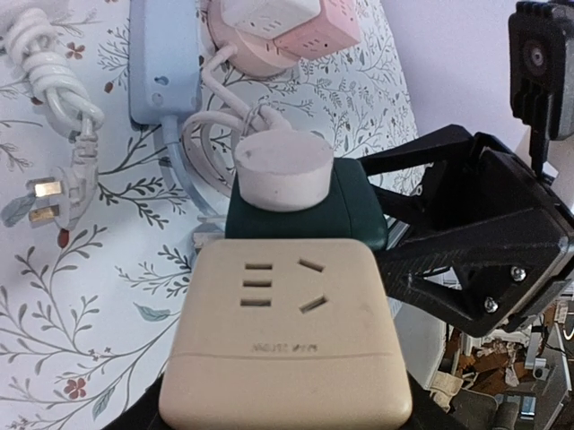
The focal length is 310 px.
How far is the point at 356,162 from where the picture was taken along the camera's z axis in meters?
0.13

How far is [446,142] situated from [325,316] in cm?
11.8

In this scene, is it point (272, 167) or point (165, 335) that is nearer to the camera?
point (272, 167)

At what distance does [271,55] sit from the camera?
246 mm

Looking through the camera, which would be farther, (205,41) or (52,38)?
(205,41)

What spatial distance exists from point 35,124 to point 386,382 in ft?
0.67

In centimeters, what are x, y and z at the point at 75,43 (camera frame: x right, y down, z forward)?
(-13.6, -11.0, 14.7)

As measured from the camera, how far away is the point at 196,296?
7.4cm

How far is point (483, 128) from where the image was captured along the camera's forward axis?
0.57 meters

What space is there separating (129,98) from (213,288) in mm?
166

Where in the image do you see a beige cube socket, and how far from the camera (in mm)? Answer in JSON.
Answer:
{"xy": [285, 332], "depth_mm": 65}

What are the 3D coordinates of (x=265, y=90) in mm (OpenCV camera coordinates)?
(-18, -116, 277)

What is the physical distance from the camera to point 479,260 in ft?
0.31

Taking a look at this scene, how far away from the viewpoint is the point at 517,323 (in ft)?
0.36

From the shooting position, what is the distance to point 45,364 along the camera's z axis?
0.420 ft

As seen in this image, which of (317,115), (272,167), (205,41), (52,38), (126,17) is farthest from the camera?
(317,115)

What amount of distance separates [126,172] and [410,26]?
695 mm

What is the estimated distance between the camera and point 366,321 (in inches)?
2.66
